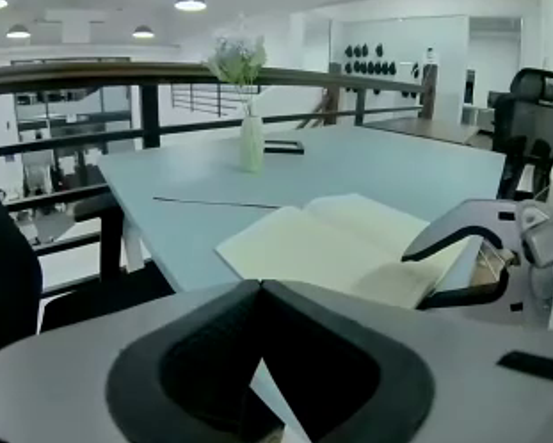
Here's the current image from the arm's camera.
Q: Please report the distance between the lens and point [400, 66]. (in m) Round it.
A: Roughly 3.7 m.
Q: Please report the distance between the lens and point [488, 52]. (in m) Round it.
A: Roughly 2.9 m.
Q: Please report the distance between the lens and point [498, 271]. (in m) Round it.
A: Roughly 1.4 m.
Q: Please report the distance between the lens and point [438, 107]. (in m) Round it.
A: Roughly 3.6 m.
